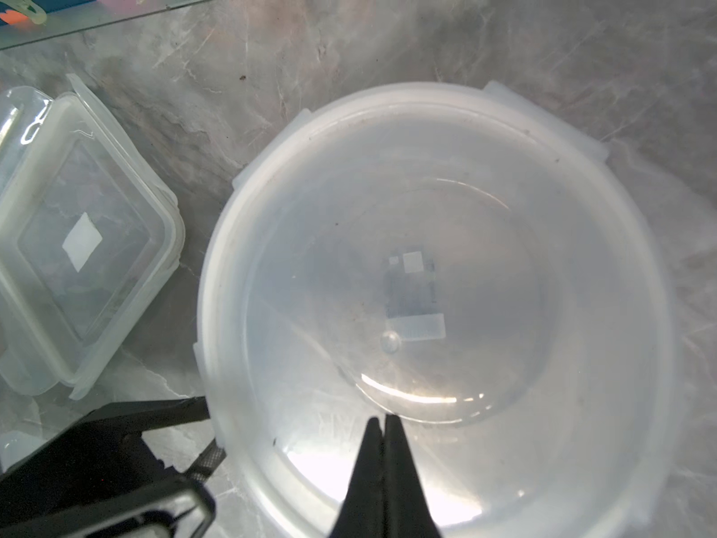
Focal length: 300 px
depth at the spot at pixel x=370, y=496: 0.067 m
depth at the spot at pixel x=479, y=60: 0.169 m
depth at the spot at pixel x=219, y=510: 0.227 m
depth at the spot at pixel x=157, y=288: 0.242 m
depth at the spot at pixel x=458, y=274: 0.163 m
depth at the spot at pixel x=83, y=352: 0.266 m
